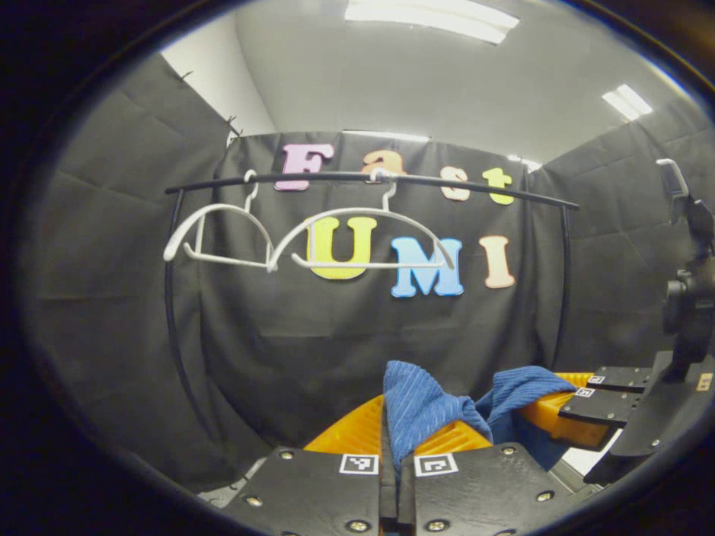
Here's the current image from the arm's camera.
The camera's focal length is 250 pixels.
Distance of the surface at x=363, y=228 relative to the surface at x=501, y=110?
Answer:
About 231.6 cm
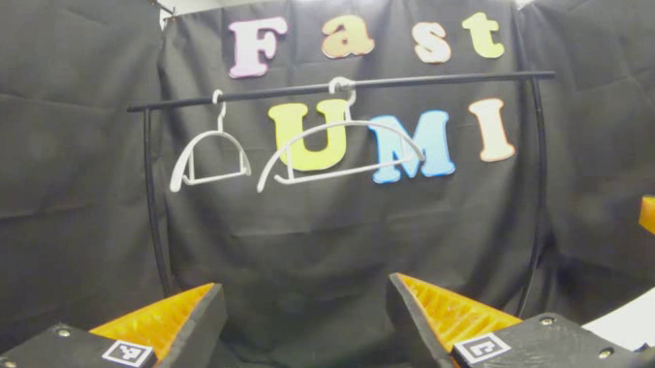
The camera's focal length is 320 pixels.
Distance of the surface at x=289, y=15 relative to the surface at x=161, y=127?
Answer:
About 88.6 cm
